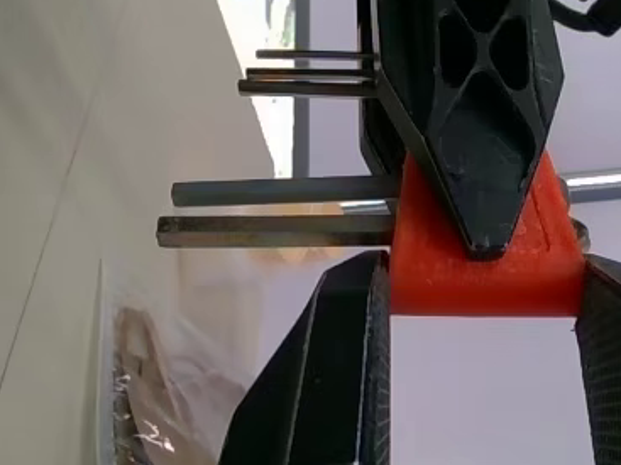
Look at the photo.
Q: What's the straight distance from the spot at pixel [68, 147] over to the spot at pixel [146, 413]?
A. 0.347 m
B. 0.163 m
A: B. 0.163 m
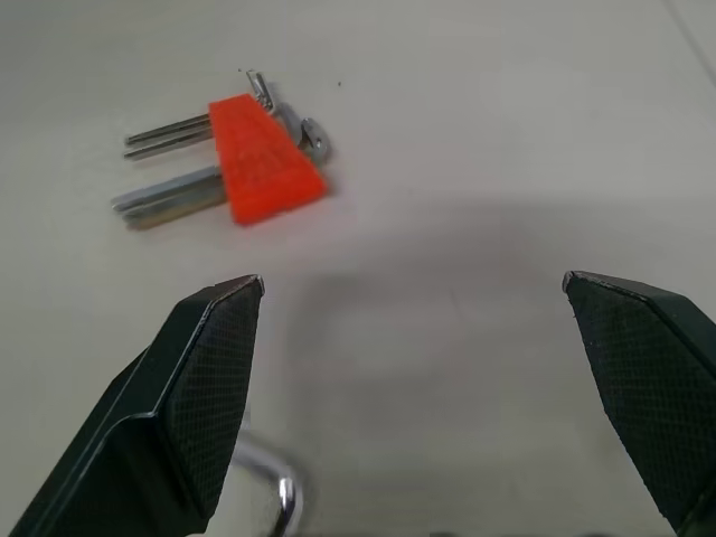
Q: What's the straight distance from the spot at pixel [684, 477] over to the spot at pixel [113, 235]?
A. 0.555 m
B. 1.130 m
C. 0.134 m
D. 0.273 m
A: C. 0.134 m
